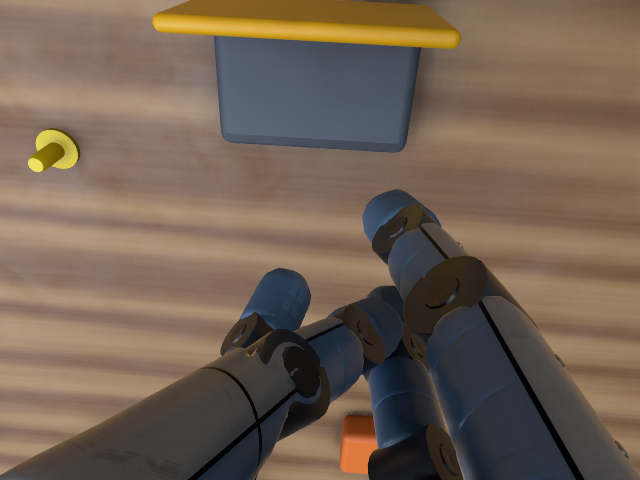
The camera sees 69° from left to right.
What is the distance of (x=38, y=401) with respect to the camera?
405 millimetres

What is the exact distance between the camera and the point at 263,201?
0.935 ft

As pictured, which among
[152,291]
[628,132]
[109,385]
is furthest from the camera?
[109,385]

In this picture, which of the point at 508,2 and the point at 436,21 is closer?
the point at 436,21

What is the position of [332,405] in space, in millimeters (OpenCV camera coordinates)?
(11, 139, 388)

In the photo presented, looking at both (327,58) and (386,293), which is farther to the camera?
(327,58)

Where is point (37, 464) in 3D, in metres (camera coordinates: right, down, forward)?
(-0.029, 0.023, 0.047)

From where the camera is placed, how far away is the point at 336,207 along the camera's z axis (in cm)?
28.5

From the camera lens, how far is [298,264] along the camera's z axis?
310 mm

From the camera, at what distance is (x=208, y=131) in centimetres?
26.2

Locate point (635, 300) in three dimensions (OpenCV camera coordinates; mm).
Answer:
(213, 41, 312)

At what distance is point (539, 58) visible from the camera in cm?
23.2

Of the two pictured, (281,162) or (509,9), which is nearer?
(509,9)

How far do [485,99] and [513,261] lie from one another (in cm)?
11.1

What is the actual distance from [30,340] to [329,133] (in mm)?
296

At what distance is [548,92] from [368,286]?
15.8 centimetres

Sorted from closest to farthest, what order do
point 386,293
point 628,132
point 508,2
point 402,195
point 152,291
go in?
point 402,195, point 386,293, point 508,2, point 628,132, point 152,291

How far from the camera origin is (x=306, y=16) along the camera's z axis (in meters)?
0.155

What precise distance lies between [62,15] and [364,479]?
1.447ft

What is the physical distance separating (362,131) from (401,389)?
0.152 m

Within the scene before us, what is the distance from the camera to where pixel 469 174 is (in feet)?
0.880

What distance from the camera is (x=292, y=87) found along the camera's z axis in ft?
0.749

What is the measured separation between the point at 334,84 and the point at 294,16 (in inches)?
2.93
